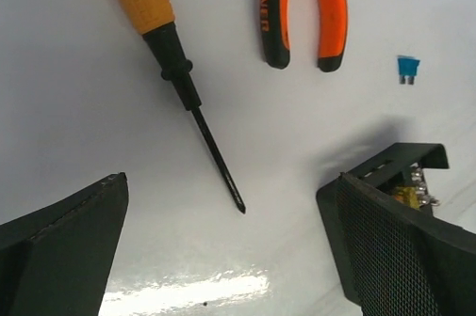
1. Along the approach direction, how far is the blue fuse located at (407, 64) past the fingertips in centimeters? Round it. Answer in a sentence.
The gripper's remaining advance to be level with the blue fuse located at (407, 64) is 12 cm.
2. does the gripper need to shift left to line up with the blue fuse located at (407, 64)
nope
